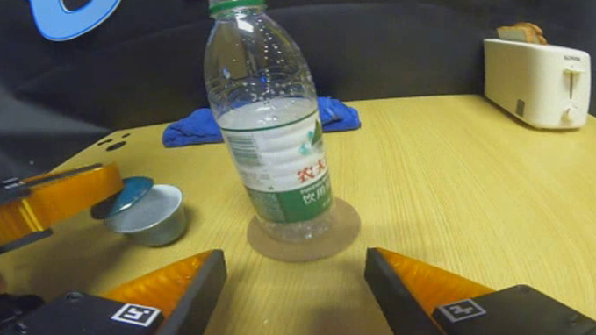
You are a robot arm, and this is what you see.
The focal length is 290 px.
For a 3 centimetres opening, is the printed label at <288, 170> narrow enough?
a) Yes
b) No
b) No
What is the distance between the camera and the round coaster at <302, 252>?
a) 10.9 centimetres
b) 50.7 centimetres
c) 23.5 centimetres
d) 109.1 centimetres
c) 23.5 centimetres
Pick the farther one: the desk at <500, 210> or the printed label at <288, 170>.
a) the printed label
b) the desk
b) the desk
